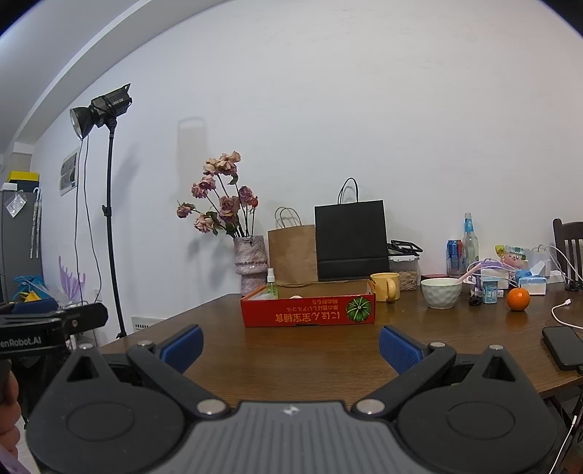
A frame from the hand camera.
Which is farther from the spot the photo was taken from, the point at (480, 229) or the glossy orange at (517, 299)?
the point at (480, 229)
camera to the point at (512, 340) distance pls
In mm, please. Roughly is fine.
~368 mm
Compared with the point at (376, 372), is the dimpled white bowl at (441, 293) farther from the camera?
yes
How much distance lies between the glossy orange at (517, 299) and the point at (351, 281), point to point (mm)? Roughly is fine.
~501 mm
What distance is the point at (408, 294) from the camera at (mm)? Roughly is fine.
~841 mm
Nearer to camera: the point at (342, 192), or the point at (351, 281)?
the point at (351, 281)
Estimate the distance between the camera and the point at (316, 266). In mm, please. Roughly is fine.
~1018 mm
